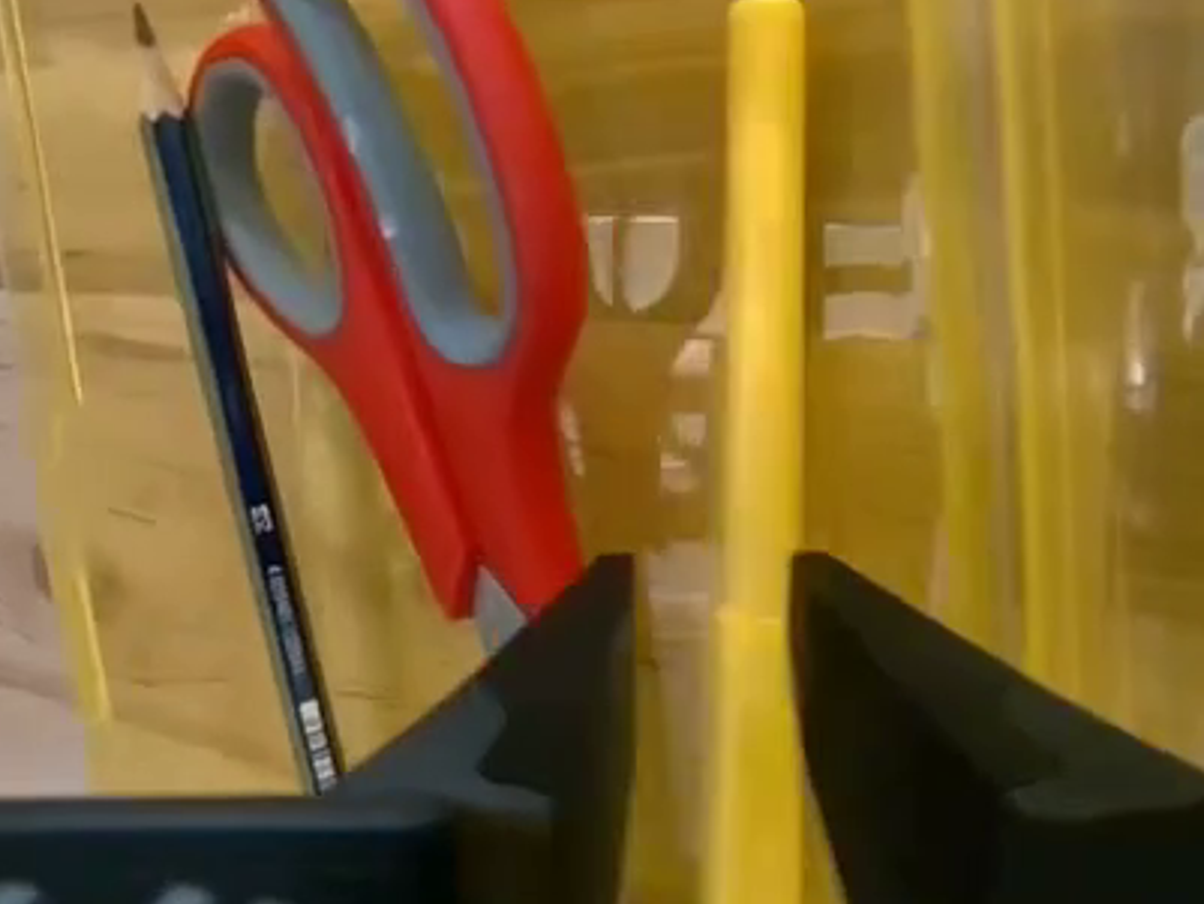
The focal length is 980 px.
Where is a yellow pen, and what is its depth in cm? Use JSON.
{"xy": [749, 424], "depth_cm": 11.6}
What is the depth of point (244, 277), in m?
0.142
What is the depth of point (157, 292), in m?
0.185
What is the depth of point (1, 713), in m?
0.239
